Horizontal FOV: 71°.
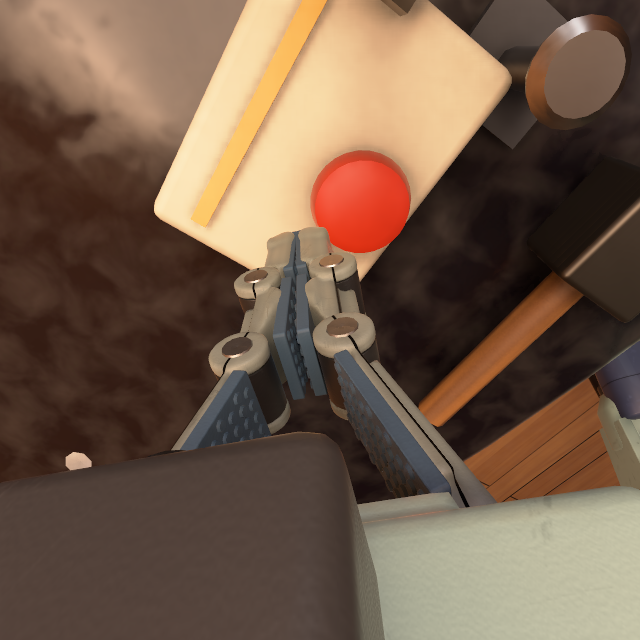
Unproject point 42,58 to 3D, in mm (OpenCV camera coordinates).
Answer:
(-176, -166, 283)

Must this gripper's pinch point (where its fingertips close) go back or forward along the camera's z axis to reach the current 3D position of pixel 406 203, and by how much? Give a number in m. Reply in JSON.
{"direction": "forward", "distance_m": 0.081}

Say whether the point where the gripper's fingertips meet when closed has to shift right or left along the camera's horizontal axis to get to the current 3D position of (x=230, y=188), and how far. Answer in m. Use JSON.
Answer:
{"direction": "left", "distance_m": 0.047}

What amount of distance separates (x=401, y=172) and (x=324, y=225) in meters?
0.052

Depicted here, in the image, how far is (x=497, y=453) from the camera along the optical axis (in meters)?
1.600

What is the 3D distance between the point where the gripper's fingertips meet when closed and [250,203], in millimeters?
119

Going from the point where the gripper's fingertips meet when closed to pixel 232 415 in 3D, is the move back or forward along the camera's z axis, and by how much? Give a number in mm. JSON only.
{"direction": "back", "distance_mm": 70}

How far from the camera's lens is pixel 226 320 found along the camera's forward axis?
0.386m

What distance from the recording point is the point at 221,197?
0.266 meters

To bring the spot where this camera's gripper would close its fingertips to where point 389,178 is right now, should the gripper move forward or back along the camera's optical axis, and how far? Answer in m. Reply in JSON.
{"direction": "forward", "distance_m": 0.072}

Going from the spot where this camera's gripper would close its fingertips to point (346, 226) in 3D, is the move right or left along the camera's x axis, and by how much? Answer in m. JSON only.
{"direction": "right", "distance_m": 0.022}

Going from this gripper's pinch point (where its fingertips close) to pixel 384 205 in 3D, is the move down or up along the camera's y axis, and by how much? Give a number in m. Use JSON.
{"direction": "up", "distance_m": 0.048}

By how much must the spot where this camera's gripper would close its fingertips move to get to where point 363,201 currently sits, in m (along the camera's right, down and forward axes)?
(0.031, -0.050, 0.077)

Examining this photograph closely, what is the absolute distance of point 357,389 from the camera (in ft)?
0.310

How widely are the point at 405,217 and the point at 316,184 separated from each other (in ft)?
0.179

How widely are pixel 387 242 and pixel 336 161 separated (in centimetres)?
5.5

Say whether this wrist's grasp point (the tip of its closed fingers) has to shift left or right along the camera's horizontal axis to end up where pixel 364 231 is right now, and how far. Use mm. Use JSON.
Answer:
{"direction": "right", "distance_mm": 32}

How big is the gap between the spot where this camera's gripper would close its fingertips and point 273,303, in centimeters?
4.1

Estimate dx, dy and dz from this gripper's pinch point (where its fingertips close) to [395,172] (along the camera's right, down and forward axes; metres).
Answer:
(0.048, -0.064, 0.073)

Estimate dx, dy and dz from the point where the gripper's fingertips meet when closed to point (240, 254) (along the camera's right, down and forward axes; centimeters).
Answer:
(-4.5, -2.6, 11.8)
